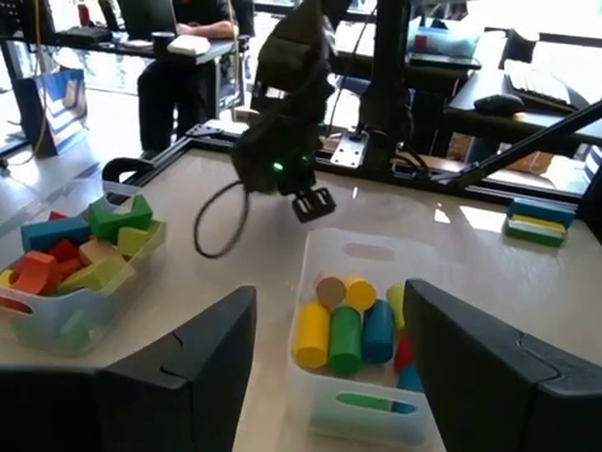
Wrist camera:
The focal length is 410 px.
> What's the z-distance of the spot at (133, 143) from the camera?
293.6cm.
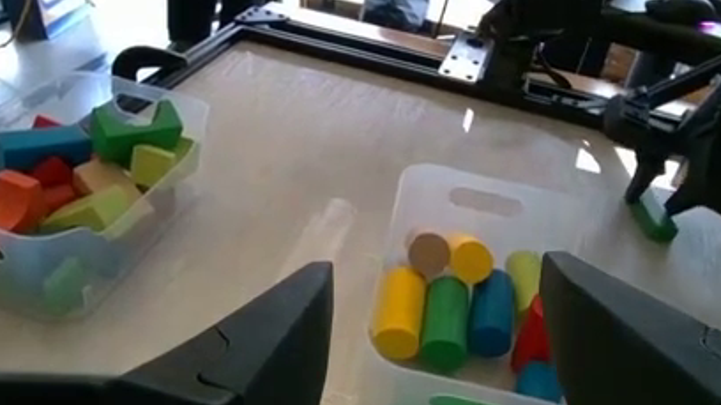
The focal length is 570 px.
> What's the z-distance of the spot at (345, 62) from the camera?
76.2cm.
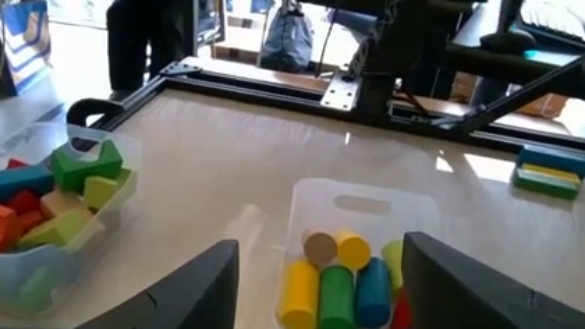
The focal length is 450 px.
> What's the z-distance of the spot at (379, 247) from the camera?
45.3cm.
